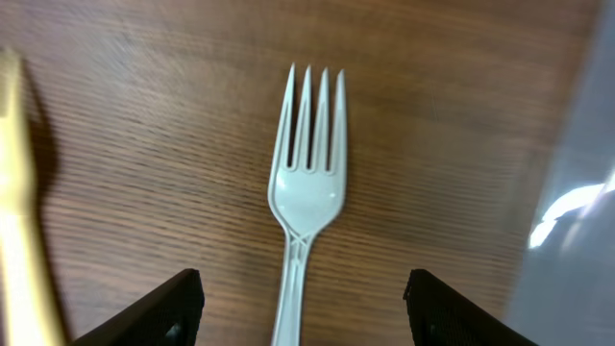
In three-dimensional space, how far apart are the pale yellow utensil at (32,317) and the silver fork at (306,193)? roughly 117 mm
